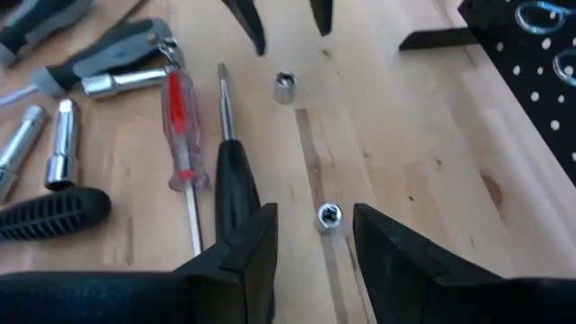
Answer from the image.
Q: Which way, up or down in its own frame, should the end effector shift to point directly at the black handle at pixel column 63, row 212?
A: Down.
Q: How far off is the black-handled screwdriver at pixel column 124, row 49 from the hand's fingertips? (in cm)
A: 20.3 cm.
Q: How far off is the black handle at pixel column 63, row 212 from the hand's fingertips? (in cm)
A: 14.4 cm.
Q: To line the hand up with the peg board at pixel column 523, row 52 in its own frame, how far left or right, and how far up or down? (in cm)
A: 16.3 cm right / 5.8 cm up.
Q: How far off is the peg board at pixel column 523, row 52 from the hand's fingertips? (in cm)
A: 21.9 cm.
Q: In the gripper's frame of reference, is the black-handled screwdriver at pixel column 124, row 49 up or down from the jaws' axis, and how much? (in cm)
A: 6.0 cm up.
